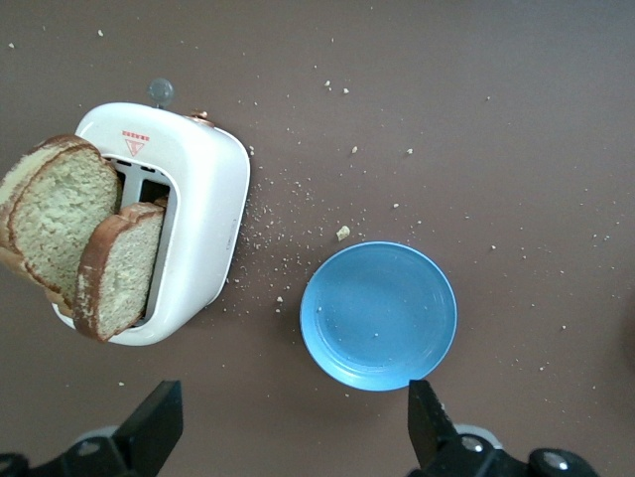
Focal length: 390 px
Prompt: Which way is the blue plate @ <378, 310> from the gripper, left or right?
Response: Right.

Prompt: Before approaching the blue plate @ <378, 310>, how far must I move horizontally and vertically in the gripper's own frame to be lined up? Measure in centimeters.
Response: 8 cm right and 6 cm down.

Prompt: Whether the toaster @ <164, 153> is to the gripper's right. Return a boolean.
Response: False

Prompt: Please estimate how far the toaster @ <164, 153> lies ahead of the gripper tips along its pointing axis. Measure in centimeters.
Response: 17 cm.

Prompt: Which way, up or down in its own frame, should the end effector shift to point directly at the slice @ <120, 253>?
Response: Up.

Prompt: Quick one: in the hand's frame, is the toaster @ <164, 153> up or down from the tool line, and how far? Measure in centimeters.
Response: 12 cm up.

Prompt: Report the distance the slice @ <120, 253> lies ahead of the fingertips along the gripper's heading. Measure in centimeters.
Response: 13 cm.

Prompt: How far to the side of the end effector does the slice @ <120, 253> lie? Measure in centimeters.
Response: 14 cm left.

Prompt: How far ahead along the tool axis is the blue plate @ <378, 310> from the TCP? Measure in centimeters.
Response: 33 cm.

